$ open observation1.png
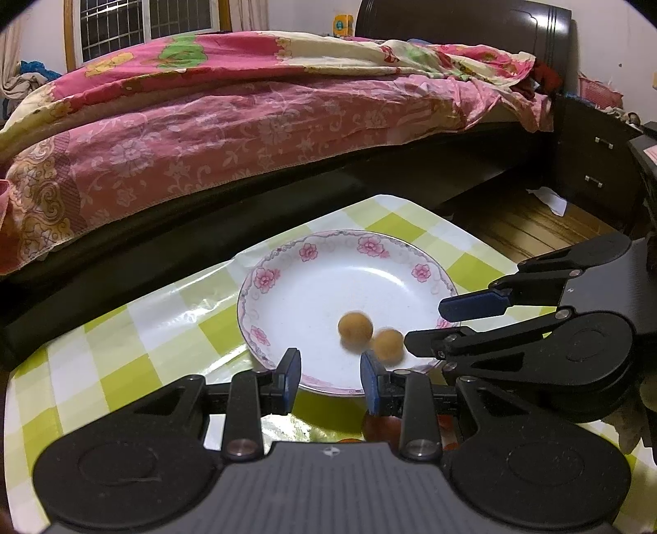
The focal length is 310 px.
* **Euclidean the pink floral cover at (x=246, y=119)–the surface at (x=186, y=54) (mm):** 159
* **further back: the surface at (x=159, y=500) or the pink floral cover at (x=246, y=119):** pink floral cover at (x=246, y=119)
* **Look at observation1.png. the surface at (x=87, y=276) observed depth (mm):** 227
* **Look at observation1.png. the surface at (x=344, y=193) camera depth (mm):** 399
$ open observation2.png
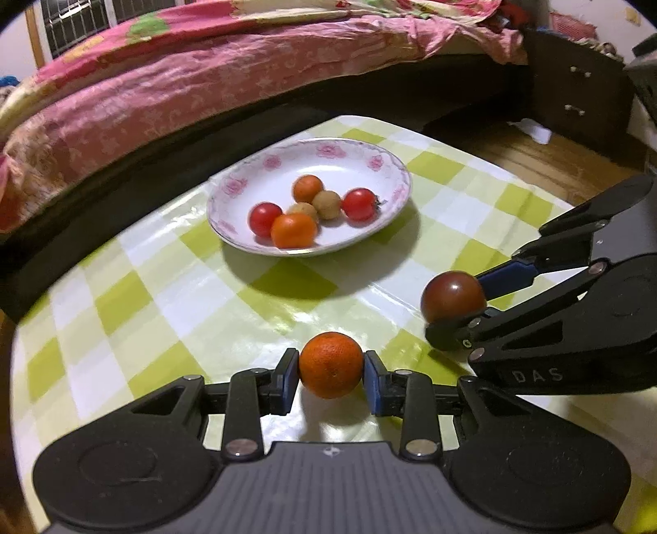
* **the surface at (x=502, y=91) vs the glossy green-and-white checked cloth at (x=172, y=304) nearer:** glossy green-and-white checked cloth at (x=172, y=304)
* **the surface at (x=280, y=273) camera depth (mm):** 233
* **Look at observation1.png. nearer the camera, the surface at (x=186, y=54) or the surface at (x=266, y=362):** surface at (x=266, y=362)
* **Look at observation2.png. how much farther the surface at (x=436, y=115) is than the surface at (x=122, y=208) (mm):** 331
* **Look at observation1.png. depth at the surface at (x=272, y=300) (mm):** 261
